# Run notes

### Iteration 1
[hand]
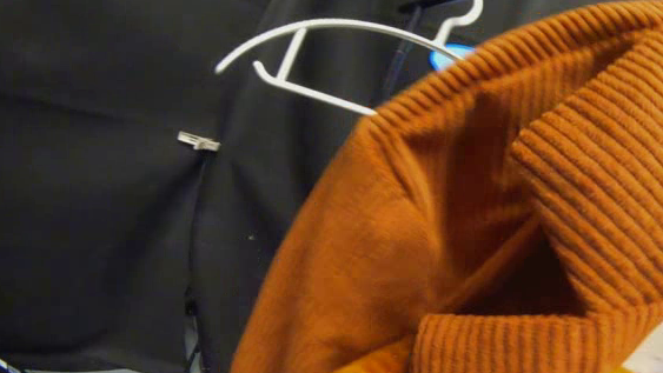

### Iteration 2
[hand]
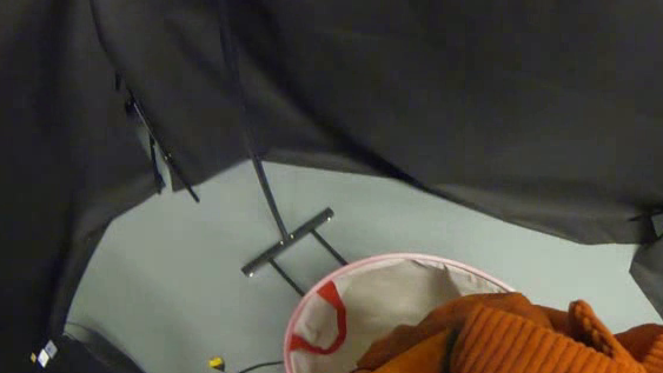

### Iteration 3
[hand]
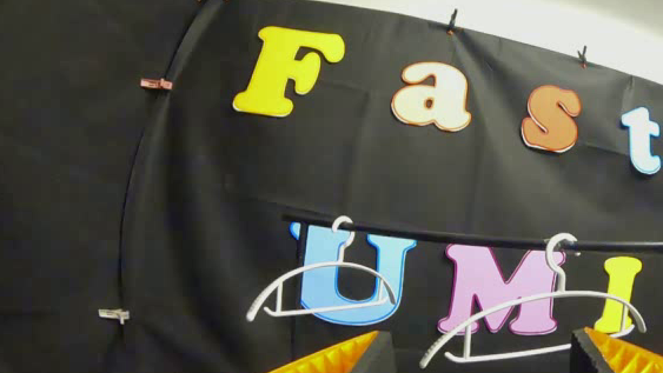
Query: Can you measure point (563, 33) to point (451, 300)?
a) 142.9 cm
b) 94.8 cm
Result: a) 142.9 cm
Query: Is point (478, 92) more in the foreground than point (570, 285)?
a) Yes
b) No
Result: b) No
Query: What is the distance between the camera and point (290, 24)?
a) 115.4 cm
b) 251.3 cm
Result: a) 115.4 cm
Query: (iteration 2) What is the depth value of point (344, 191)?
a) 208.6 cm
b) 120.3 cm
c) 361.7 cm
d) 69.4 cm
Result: b) 120.3 cm
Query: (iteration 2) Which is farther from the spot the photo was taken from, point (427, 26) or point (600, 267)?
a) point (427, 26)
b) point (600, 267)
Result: b) point (600, 267)
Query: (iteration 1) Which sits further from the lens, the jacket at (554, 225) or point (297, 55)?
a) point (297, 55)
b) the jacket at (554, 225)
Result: a) point (297, 55)
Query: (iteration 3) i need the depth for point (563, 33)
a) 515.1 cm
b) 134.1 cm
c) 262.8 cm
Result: b) 134.1 cm
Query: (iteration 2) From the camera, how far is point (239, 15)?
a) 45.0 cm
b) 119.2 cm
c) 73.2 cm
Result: c) 73.2 cm
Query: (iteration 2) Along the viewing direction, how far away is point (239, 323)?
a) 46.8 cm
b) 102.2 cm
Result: b) 102.2 cm
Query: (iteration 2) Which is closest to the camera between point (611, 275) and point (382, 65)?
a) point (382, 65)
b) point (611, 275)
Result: a) point (382, 65)
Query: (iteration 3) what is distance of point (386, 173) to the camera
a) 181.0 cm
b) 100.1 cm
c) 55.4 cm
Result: b) 100.1 cm
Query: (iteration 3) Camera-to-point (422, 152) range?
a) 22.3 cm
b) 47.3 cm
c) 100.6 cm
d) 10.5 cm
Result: c) 100.6 cm
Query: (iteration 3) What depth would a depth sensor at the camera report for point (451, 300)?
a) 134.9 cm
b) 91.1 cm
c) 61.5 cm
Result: b) 91.1 cm
